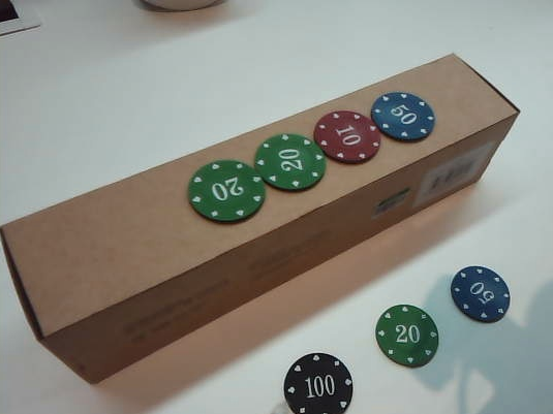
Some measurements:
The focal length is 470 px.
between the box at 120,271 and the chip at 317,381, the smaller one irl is the chip.
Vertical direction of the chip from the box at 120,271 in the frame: down
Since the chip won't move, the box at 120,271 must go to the right in the image to meet it.
